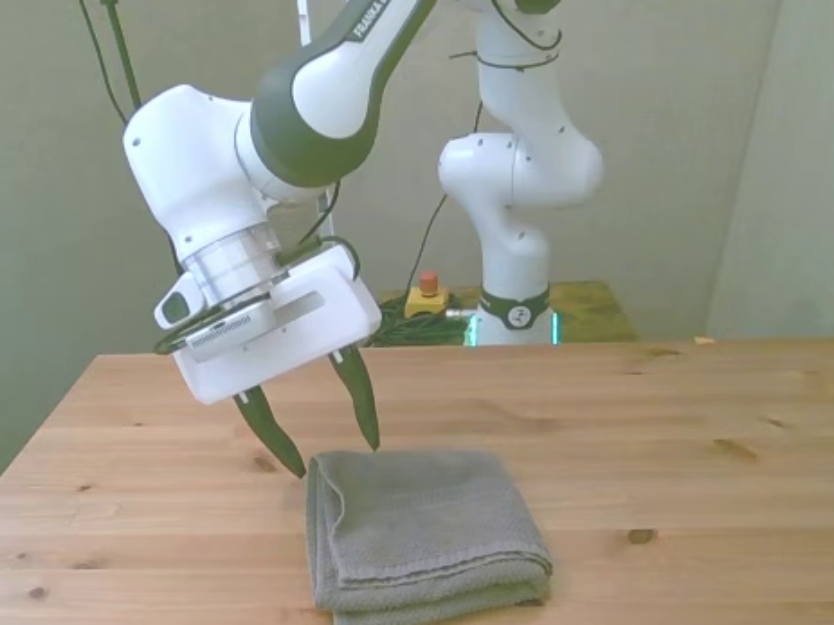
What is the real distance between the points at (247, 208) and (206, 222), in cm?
3.9
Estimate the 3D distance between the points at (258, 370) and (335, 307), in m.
0.101
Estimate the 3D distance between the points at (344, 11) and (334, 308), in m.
0.238
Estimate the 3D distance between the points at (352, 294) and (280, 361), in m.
0.096
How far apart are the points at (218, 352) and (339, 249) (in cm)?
15.2
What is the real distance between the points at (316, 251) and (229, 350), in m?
0.125
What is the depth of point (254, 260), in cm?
59.9
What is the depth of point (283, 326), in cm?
62.4
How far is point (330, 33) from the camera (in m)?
0.561
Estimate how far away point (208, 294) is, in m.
0.606
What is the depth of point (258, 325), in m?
0.633
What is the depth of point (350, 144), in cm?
55.4
